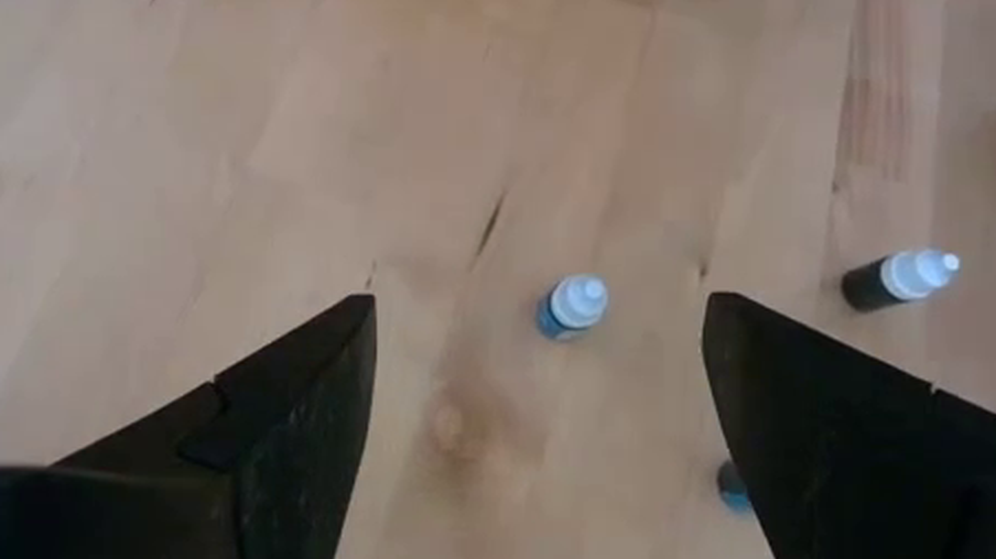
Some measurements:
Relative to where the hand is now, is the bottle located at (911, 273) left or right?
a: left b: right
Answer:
b: right
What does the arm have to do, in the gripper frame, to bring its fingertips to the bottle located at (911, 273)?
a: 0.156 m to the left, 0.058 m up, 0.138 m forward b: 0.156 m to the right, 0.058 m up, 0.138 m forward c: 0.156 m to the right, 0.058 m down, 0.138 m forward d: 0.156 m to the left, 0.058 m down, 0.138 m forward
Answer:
c: 0.156 m to the right, 0.058 m down, 0.138 m forward
